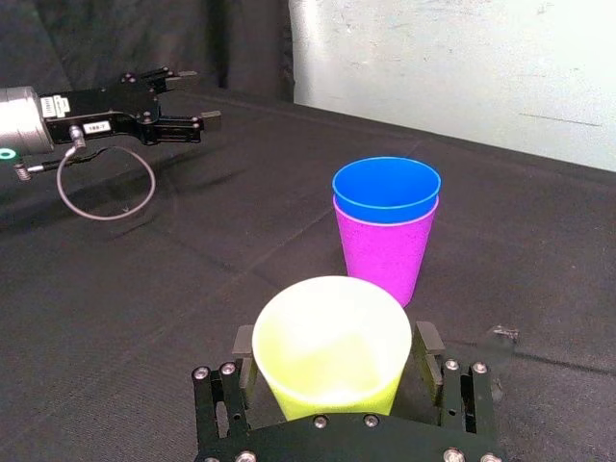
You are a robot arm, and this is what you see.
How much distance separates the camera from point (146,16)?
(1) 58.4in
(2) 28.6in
(2)

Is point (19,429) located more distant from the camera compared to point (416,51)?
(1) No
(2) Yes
(1)

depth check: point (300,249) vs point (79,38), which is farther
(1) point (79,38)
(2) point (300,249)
(1)

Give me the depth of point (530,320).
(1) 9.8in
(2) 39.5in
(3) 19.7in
(1)

